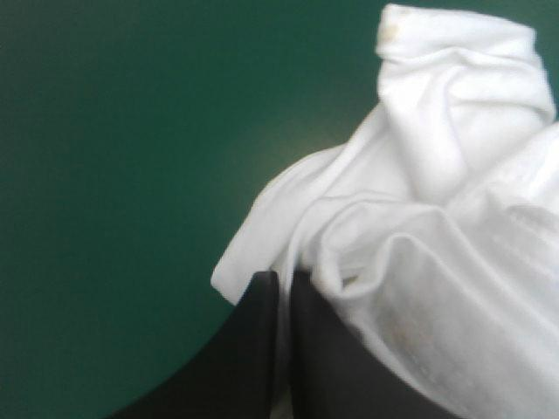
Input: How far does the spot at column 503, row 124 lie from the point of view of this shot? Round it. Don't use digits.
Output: twelve centimetres
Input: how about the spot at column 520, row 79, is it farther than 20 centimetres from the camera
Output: nope
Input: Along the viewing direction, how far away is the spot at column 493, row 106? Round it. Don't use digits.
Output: thirteen centimetres
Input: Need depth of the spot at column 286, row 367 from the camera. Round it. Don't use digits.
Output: eleven centimetres
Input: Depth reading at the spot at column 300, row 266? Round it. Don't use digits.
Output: twelve centimetres
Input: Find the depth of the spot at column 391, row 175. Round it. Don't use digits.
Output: thirteen centimetres
